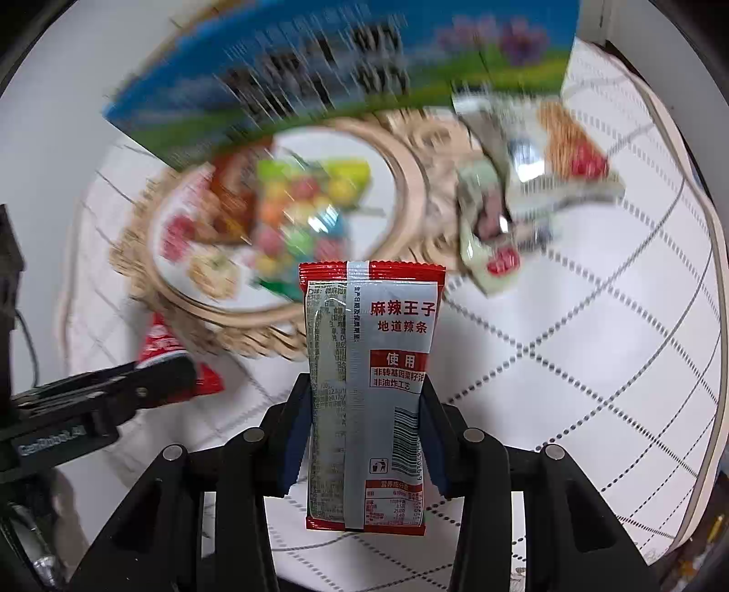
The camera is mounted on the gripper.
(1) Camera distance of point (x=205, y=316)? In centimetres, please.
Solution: 20.1 centimetres
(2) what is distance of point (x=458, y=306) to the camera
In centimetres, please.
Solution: 15.4 centimetres
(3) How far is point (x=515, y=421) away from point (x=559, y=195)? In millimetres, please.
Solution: 141 millimetres
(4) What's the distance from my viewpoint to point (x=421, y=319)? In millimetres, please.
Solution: 98 millimetres
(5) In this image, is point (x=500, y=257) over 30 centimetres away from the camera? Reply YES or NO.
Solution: NO
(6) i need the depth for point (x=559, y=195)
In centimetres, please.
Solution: 13.5 centimetres
